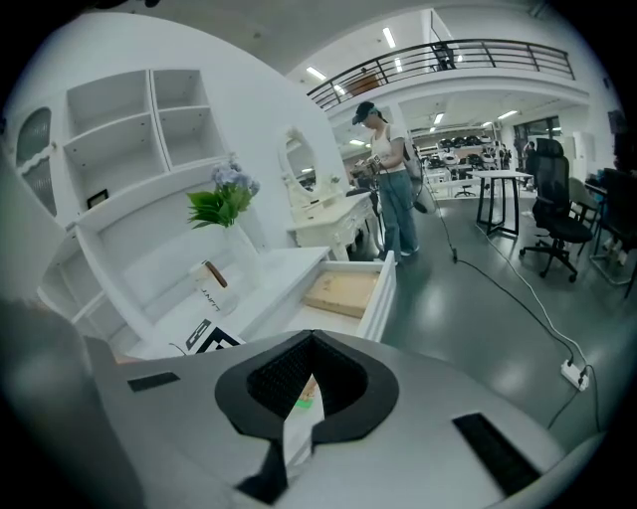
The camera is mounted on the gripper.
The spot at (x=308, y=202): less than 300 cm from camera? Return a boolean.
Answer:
True
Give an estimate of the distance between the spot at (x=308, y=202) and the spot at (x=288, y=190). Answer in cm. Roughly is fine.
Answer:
22
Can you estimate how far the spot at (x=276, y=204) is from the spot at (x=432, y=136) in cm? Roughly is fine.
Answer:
430
